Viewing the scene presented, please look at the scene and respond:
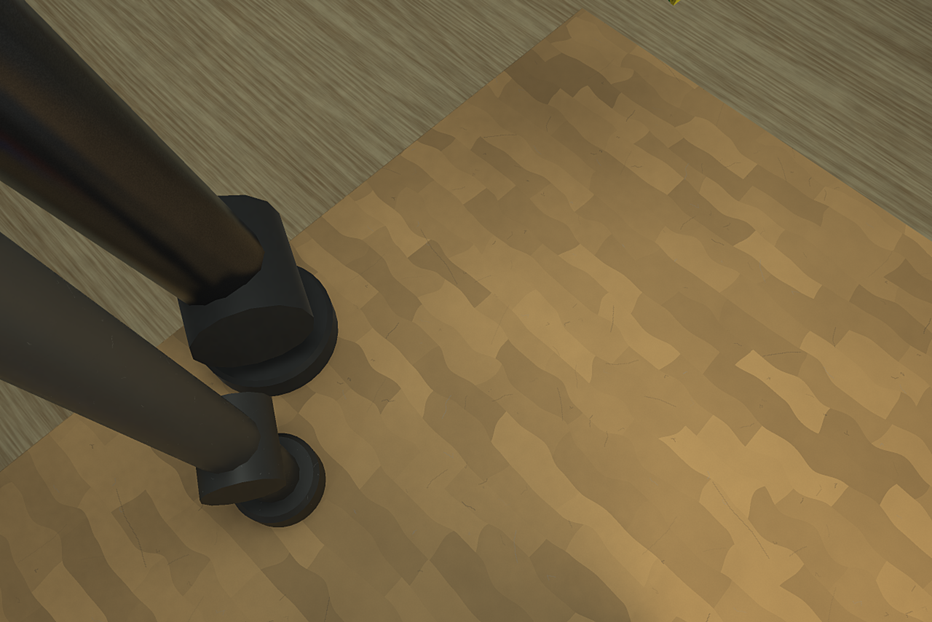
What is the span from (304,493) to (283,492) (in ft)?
0.06

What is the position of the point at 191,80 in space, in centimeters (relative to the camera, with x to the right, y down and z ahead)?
(-65.1, -54.5, 159.2)

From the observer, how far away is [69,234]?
4.642 feet

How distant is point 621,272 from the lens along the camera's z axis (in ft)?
2.06

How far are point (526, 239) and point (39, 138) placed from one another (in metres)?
0.43

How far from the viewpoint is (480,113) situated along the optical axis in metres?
0.70

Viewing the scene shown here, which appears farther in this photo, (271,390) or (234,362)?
(271,390)

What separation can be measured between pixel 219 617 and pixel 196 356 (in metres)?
0.20

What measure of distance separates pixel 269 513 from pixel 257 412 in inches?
4.64

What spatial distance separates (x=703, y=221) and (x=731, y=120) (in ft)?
0.44

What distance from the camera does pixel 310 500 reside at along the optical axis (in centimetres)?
51.0

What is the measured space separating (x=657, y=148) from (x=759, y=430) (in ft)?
0.97

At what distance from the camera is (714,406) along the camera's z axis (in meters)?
0.57

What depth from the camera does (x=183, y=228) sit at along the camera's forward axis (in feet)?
1.26

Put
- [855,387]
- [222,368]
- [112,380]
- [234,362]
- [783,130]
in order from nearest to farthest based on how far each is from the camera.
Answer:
[112,380]
[234,362]
[222,368]
[855,387]
[783,130]

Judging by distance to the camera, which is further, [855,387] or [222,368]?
[855,387]

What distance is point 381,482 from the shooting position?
0.55m

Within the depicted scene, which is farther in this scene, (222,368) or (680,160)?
(680,160)

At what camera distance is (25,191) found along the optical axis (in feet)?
1.04

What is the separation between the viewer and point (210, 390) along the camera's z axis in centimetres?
35.3

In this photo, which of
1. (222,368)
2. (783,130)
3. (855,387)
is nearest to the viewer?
(222,368)

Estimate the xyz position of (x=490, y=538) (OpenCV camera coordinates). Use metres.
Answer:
(0.019, 0.179, 0.529)

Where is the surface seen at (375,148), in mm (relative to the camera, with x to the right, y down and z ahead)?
(-204, -365, 1515)
